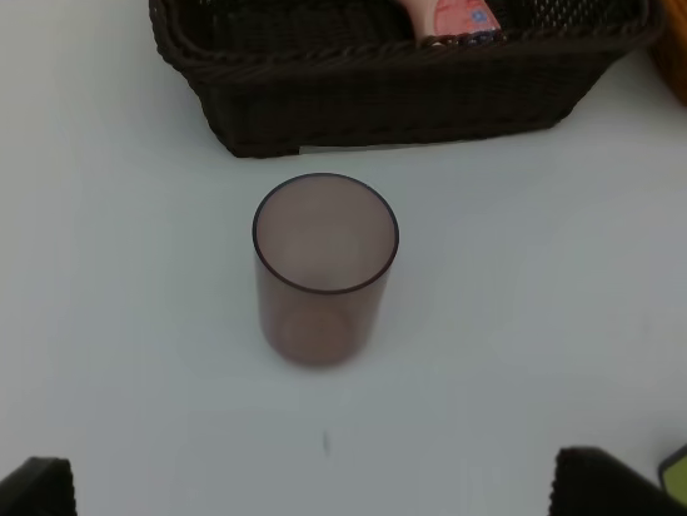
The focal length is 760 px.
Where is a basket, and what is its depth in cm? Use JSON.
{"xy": [293, 68], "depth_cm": 40.6}
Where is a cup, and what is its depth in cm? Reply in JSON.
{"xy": [324, 229], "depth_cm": 37.9}
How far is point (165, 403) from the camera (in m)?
0.407
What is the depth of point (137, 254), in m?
0.456
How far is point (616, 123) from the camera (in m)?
0.525
